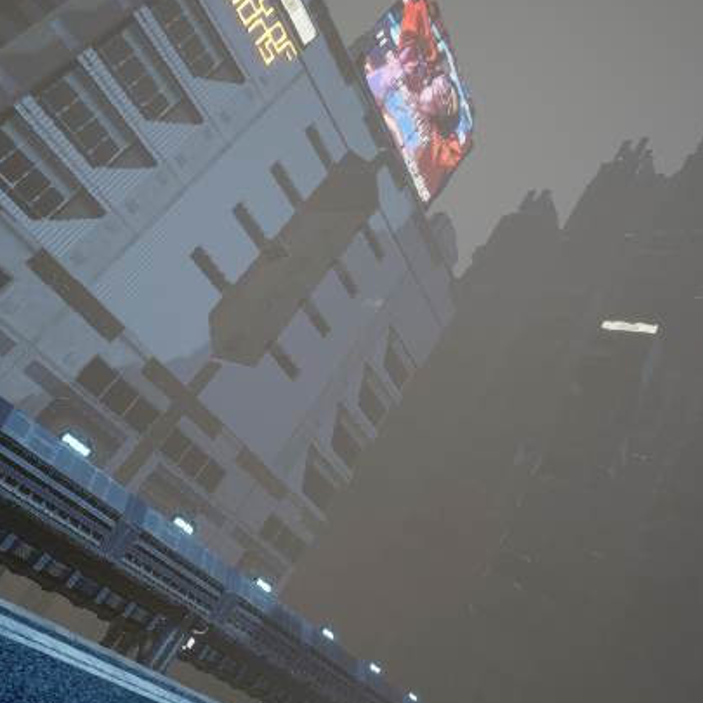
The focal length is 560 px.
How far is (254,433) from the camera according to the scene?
5478cm

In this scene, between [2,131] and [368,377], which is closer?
[2,131]

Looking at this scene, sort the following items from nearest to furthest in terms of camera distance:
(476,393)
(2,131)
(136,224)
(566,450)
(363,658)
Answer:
(2,131) < (136,224) < (363,658) < (566,450) < (476,393)

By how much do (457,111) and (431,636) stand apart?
6212 cm

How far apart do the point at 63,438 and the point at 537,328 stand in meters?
70.8

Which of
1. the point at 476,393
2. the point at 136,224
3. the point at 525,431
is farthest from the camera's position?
the point at 476,393

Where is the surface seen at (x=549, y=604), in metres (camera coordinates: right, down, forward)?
(18.28, 23.67, 52.89)

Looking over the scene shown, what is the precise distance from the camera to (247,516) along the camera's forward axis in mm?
55620

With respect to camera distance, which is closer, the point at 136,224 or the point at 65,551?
the point at 65,551

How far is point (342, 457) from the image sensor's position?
65858 mm

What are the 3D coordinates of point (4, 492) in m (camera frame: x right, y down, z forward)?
(-10.00, 4.05, 15.36)

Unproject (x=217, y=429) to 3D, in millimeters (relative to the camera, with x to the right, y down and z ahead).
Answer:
(-12848, 7459, 52155)

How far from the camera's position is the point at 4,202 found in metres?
36.4

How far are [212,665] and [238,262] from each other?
117ft

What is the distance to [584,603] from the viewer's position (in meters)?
54.3

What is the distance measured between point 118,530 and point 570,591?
49768 mm

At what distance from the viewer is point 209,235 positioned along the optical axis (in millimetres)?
48282

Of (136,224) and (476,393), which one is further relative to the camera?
(476,393)

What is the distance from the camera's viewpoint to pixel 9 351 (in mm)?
37582

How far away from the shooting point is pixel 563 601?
54.2 m

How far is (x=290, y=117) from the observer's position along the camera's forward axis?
53.2 m

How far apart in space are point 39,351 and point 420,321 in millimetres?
46237

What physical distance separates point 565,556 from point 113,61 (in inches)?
2301
